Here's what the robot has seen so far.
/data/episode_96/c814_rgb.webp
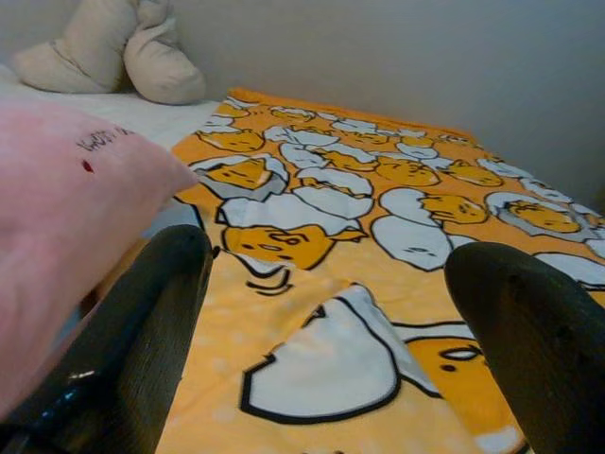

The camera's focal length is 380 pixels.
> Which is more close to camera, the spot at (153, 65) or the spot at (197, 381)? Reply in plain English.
In the comparison between the spot at (153, 65) and the spot at (197, 381), the closer to the camera is the spot at (197, 381).
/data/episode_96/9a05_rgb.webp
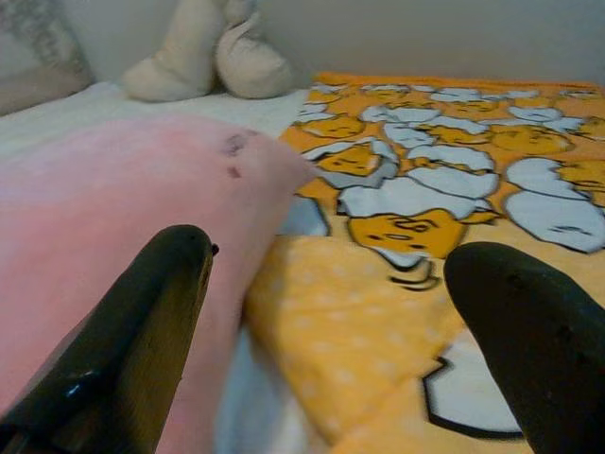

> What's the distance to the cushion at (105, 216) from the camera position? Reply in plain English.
Along the camera's viewing axis, the cushion at (105, 216) is 0.225 m out.
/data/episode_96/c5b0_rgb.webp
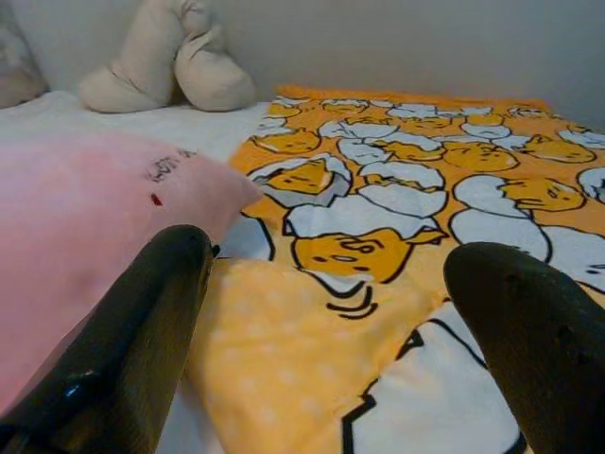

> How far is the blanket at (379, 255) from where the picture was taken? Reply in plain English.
The distance between the lens and the blanket at (379, 255) is 0.446 m.
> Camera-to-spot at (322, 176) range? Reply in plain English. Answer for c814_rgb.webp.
The distance between the lens and the spot at (322, 176) is 0.723 m.
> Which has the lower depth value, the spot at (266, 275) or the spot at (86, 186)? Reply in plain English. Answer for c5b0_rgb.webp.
Of the spot at (266, 275) and the spot at (86, 186), the lower depth value goes to the spot at (86, 186).
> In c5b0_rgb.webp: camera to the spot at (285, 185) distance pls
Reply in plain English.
The z-distance from the camera to the spot at (285, 185) is 0.599 m.
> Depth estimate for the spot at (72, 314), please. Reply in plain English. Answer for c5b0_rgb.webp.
The distance between the lens and the spot at (72, 314) is 0.210 m.
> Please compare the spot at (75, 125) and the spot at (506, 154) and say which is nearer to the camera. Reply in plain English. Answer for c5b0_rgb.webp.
Between the spot at (75, 125) and the spot at (506, 154), the one that comes first in depth is the spot at (506, 154).
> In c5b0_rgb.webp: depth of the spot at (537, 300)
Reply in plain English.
The distance between the lens and the spot at (537, 300) is 0.071 m.
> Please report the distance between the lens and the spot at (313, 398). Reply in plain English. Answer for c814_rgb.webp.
Relative to the camera, the spot at (313, 398) sits at a depth of 0.238 m.
